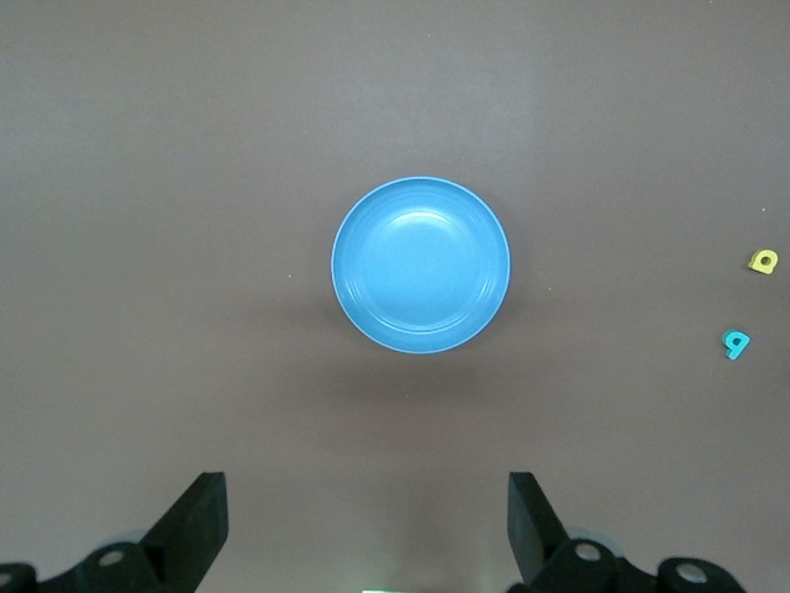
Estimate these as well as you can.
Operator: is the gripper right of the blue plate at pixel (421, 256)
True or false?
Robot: false
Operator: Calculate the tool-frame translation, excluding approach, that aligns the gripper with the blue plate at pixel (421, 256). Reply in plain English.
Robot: In the end effector's frame, pointing the fingers straight at the blue plate at pixel (421, 256) calls for a shift of 3.5 cm to the right and 8.0 cm up.
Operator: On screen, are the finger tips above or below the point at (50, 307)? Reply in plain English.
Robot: The finger tips appear below the point at (50, 307) in the shot.
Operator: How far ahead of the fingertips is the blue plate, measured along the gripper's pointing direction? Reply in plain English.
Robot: The approach depth from the fingertips to the blue plate is about 38.7 cm.
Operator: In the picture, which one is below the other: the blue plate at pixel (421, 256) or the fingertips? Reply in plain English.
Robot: In the picture, the fingertips are below the blue plate at pixel (421, 256).
